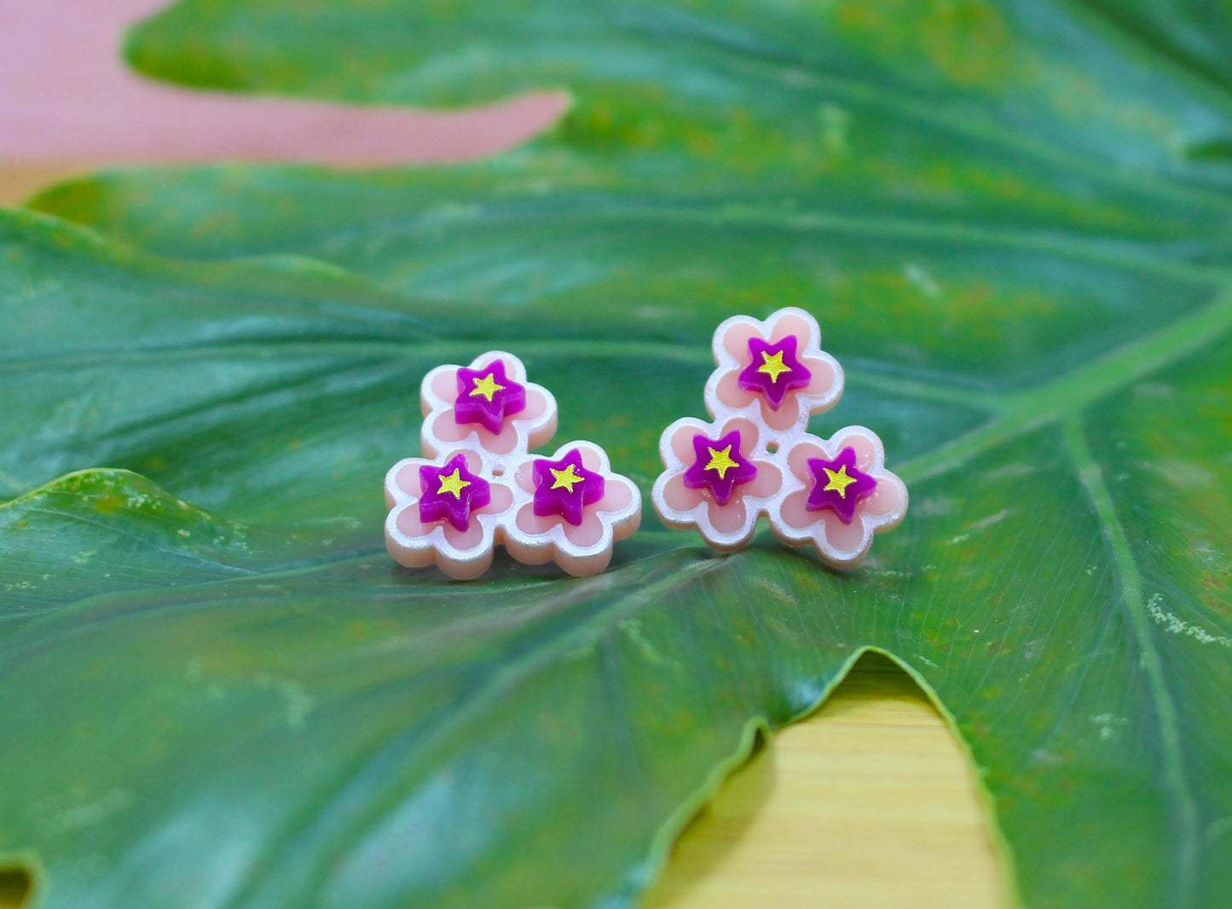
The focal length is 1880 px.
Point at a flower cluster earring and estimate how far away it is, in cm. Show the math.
Pixel: (503, 479)
Edge pixels: (421, 445), (628, 534)
Span in the image = sqrt((628 - 421)^2 + (534 - 445)^2) = 225 px
Physical span: about 2.2 cm
Distance from the camera = focal length * physical span / span in the image = 1880 * 2.2 / 225 = 18.4 cm
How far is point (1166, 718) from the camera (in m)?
0.167
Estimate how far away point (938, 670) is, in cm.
17.6
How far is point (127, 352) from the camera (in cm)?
20.4
